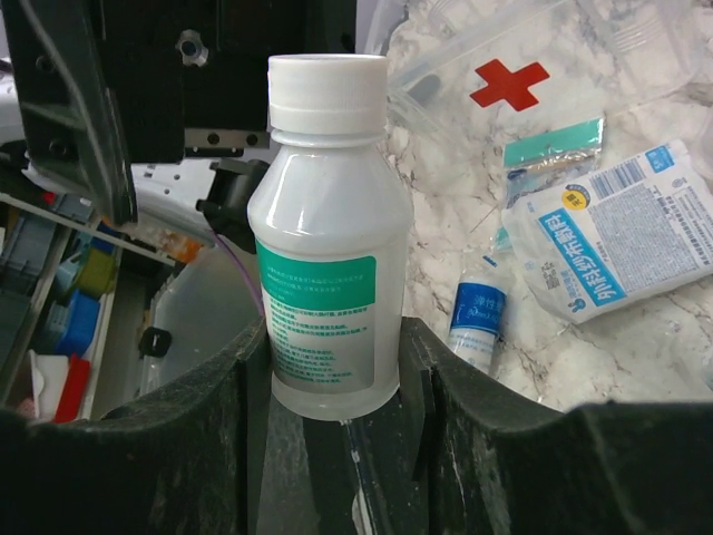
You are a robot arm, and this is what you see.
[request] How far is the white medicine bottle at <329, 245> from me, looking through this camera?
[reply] approx. 4.0 inches
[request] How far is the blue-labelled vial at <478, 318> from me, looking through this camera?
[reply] approx. 12.1 inches
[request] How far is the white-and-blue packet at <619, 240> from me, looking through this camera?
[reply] approx. 10.2 inches
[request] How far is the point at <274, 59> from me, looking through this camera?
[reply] approx. 3.8 inches
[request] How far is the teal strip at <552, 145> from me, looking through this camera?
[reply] approx. 13.2 inches
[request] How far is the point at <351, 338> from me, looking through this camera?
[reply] approx. 4.6 inches
